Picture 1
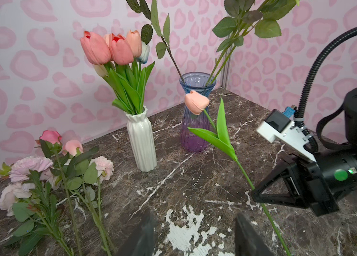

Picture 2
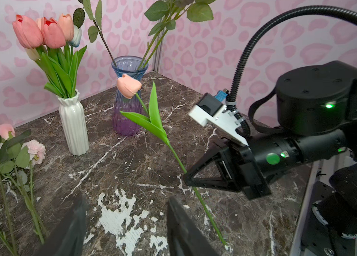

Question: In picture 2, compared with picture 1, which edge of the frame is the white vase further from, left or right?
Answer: right

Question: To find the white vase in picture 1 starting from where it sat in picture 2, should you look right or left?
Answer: right

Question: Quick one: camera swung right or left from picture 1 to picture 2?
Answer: right

